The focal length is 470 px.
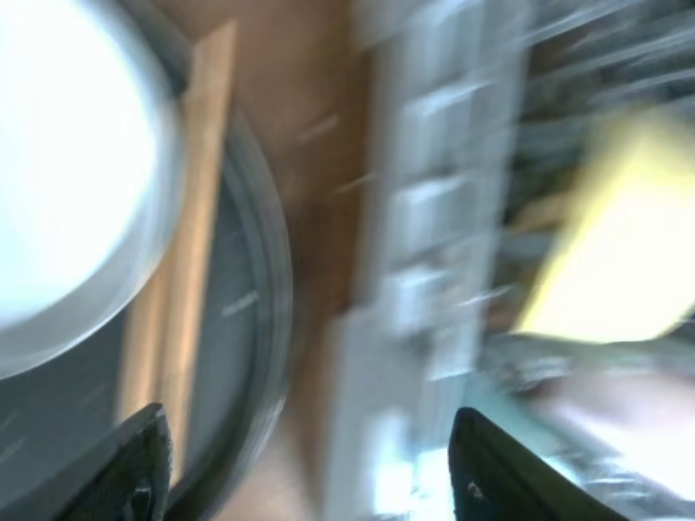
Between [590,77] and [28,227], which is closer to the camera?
[28,227]

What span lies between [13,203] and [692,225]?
0.304 metres

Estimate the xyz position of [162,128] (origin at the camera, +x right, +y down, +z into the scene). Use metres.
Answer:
(-0.094, -0.068, 0.231)

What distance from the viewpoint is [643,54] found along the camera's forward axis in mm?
311

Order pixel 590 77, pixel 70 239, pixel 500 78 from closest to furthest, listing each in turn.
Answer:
1. pixel 500 78
2. pixel 70 239
3. pixel 590 77

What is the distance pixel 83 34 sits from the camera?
0.663 feet

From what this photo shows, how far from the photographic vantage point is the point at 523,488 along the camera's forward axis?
0.218 feet

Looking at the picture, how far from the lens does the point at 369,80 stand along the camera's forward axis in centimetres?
27.5

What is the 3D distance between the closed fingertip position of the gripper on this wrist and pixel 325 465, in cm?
20.8

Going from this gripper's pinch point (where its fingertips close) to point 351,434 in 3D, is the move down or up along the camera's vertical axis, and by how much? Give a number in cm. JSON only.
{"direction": "down", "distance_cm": 5.9}

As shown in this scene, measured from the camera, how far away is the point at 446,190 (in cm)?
21.0

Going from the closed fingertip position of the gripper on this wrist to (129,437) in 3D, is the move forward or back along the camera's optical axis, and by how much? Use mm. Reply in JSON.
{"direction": "back", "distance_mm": 21}

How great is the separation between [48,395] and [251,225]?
13.9cm

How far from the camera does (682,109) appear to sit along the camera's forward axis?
12.56 inches

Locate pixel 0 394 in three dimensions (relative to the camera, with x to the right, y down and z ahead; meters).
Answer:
(-0.176, 0.068, 0.221)

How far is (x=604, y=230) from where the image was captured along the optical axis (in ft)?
0.663

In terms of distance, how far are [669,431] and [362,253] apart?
0.192 metres

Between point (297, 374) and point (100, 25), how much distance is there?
213 millimetres

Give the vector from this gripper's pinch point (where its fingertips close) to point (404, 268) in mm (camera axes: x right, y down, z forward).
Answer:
(36, -31, 133)

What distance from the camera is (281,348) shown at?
0.916 ft

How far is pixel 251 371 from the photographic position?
10.66 inches

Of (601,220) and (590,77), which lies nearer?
(601,220)

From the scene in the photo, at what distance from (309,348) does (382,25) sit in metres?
0.184

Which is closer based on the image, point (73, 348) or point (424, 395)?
point (424, 395)

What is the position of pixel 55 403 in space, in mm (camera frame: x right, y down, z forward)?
(-154, 75, 232)

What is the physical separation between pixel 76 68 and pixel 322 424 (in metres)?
0.235

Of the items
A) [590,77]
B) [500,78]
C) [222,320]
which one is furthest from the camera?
[590,77]
